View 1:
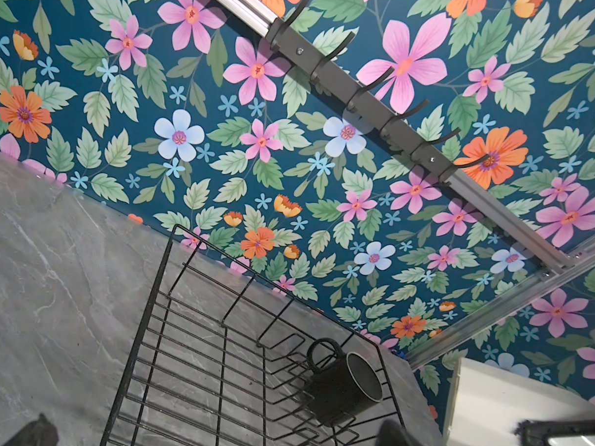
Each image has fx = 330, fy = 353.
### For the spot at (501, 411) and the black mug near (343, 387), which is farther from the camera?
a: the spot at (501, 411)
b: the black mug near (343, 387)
b

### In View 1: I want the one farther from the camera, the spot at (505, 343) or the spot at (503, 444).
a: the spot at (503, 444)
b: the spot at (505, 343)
b

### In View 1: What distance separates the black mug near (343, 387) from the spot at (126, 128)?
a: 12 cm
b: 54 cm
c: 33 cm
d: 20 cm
b

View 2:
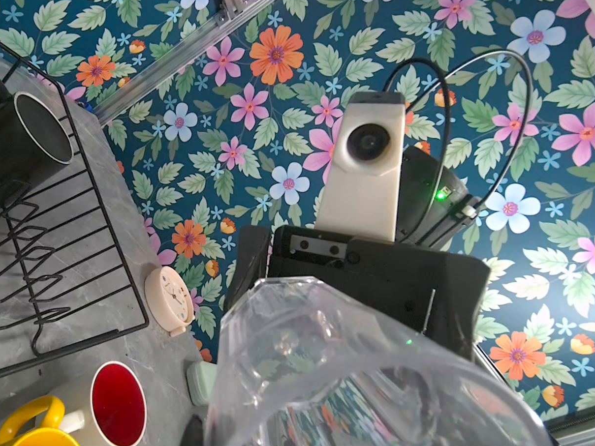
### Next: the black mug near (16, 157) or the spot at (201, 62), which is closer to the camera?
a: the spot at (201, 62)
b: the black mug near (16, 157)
b

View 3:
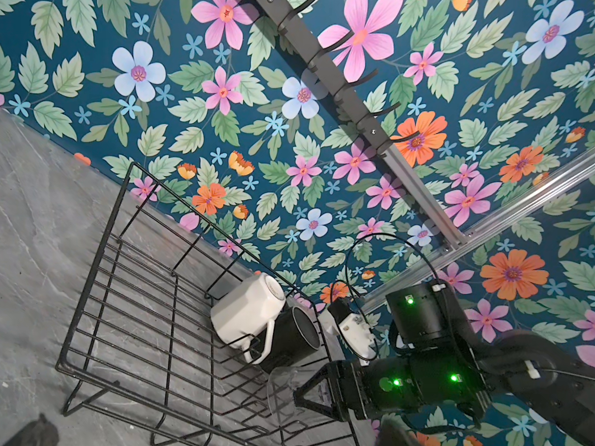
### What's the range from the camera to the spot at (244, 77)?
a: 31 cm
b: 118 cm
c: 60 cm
c

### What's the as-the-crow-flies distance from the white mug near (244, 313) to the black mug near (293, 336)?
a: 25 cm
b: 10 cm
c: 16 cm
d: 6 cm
b

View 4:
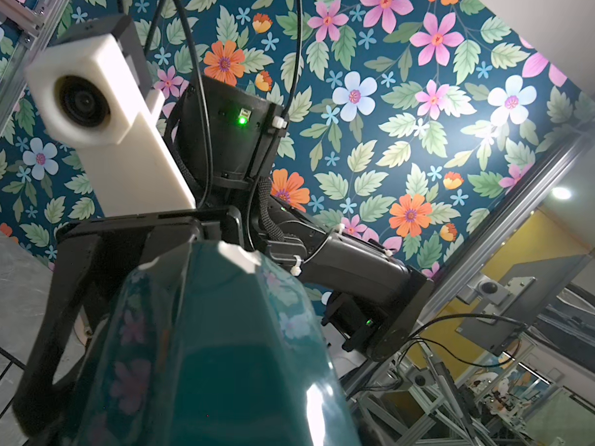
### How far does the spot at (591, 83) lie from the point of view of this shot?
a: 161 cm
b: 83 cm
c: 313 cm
b

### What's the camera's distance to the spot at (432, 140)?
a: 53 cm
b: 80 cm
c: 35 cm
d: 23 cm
b

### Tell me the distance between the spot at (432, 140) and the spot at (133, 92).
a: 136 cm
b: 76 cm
b

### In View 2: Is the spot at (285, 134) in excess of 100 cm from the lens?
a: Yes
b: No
b

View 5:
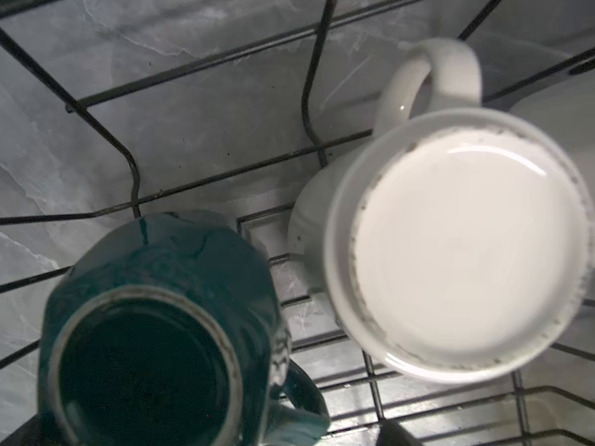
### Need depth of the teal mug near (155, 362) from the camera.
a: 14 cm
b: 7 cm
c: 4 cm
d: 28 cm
b

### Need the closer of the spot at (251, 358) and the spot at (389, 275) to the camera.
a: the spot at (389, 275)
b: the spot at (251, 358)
b

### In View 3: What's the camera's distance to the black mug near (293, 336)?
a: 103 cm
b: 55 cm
b

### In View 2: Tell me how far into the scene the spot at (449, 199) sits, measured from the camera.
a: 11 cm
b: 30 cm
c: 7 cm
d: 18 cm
b

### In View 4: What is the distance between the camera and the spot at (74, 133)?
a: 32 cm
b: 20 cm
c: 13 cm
c

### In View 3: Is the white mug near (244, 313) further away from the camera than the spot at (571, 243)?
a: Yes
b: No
b

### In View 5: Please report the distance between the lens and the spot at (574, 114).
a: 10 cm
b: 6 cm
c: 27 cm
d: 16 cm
d

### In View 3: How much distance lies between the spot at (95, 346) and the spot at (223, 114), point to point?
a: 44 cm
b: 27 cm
a

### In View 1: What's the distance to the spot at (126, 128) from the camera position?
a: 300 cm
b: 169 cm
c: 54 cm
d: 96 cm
c

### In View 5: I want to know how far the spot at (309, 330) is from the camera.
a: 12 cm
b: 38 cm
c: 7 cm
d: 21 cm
d

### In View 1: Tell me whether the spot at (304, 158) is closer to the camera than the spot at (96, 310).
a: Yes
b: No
b

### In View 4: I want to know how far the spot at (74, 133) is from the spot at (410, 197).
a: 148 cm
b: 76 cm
b

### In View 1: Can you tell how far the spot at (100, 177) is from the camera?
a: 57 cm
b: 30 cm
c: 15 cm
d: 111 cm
a

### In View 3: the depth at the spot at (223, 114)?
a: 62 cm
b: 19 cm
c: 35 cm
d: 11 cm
a

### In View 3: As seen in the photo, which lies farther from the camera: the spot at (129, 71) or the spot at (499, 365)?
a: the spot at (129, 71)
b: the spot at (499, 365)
a

